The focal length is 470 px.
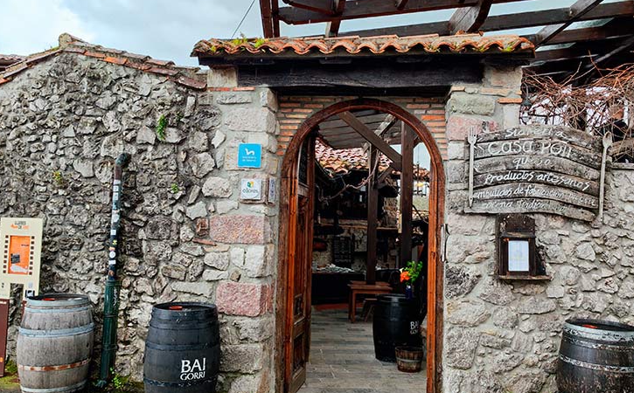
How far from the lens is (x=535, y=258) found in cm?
390

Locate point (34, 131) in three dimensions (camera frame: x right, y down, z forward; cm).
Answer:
(-283, -65, 481)

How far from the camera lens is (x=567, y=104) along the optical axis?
4679 mm

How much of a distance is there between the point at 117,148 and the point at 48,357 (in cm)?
193

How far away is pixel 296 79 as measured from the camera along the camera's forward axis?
13.8ft

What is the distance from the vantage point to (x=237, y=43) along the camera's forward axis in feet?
13.6

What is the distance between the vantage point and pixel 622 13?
16.6ft

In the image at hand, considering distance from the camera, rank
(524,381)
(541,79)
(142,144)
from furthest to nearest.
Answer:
(541,79) → (142,144) → (524,381)

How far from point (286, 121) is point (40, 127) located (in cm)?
249

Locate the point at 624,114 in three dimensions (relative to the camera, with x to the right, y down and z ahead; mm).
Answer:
(3162, -840, 4778)

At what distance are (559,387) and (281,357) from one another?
231cm

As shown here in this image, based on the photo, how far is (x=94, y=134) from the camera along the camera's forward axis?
4.65m

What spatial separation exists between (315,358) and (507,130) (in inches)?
142

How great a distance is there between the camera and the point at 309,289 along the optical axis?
518 cm

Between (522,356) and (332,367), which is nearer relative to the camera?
(522,356)

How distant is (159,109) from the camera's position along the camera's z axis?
448cm

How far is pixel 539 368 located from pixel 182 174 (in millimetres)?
3525

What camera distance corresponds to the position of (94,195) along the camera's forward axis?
15.2 ft

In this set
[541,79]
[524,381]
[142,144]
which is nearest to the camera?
[524,381]

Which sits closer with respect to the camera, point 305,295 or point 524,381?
point 524,381

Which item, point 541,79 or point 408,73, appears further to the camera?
point 541,79

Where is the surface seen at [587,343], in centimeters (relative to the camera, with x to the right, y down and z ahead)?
(195, 106, 337)

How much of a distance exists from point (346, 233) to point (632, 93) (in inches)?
324
